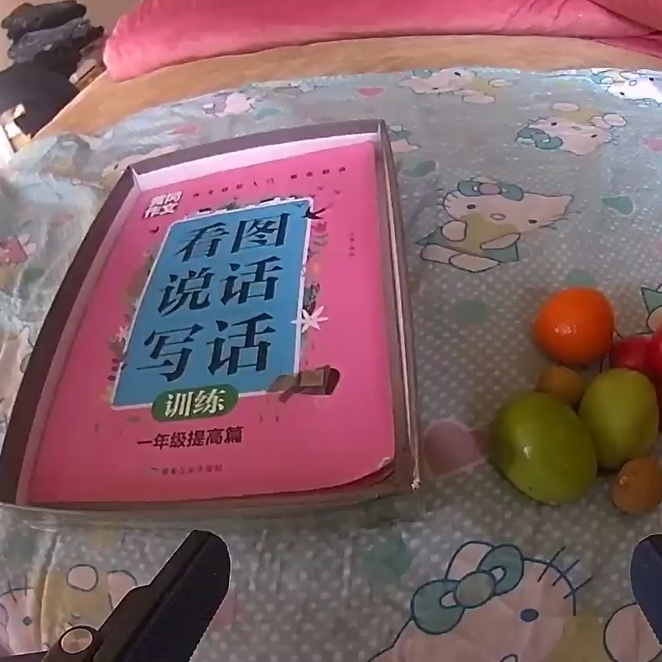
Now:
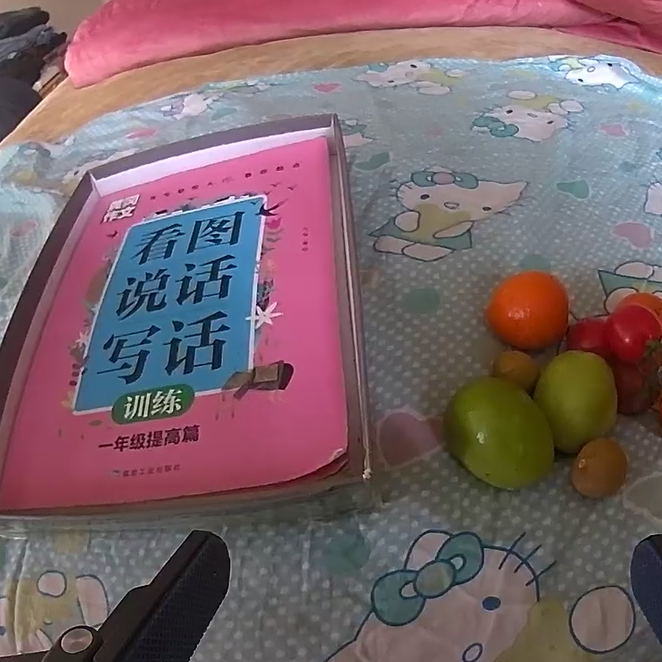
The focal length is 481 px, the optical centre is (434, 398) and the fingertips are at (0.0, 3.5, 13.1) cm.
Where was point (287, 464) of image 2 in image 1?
[332, 470]
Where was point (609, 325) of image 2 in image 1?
[653, 344]
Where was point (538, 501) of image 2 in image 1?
[578, 517]
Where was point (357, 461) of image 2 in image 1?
[404, 470]
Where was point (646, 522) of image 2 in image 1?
out of view
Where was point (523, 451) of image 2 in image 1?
[566, 466]
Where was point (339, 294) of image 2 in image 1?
[386, 302]
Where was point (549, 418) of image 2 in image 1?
[593, 434]
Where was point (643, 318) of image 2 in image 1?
out of view
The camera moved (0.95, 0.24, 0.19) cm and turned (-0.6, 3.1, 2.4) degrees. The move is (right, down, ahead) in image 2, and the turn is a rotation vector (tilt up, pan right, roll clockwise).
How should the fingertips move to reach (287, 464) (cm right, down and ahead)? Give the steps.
In image 1: (332, 470)
Lens distortion: too large to triangulate
Depth by eye ≈ 20.4 cm
Right of the camera ≈ -6.5 cm
Down from the camera ≈ 2.9 cm
Offset = (right, down, depth) − fingertips = (-6.5, 2.9, 20.4) − (0.0, 3.5, 13.1) = (-6.5, -0.6, 7.3) cm
Would the fingertips close on that exact spot? no
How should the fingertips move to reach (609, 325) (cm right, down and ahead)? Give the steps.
In image 1: (653, 344)
Lens distortion: too large to triangulate
Depth by eye ≈ 22.5 cm
Right of the camera ≈ 8.6 cm
Down from the camera ≈ -3.6 cm
Offset = (right, down, depth) − fingertips = (8.6, -3.6, 22.5) − (0.0, 3.5, 13.1) = (8.6, -7.1, 9.4) cm
Would the fingertips close on that exact spot? no
